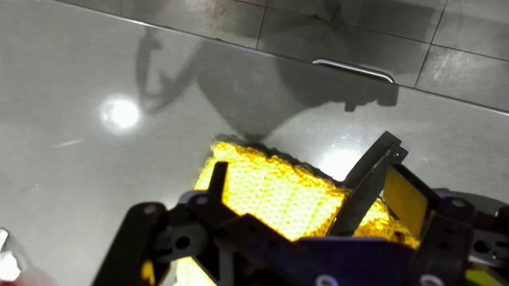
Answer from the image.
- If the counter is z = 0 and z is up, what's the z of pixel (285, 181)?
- around 2.3cm
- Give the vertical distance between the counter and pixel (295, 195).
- around 2.3cm
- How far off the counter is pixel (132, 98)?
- around 0.0cm
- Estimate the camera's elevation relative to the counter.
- around 26.2cm
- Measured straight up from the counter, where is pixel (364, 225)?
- around 2.7cm
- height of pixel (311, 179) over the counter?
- around 1.9cm
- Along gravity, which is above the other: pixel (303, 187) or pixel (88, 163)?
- pixel (303, 187)
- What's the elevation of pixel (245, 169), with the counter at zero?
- around 2.3cm
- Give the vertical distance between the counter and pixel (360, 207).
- around 2.4cm
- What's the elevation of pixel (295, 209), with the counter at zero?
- around 2.3cm
